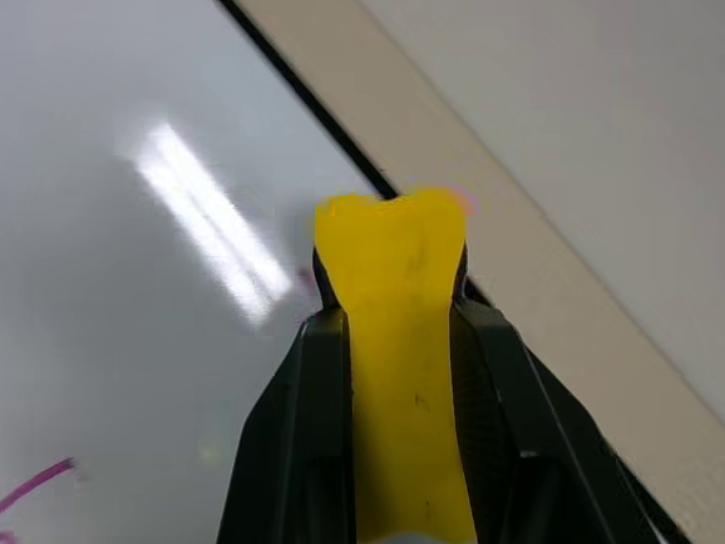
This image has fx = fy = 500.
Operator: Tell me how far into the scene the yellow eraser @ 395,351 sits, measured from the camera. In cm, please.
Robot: Maybe 9.1cm.
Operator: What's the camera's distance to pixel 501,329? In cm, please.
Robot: I'd estimate 7.9cm.
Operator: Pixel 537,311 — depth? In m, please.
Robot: The camera is 0.122m from pixel 537,311.
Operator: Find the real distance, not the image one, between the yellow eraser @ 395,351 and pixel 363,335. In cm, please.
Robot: I get 0.7cm.
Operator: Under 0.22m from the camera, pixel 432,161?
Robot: Yes
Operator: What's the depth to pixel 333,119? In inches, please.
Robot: About 5.2in.
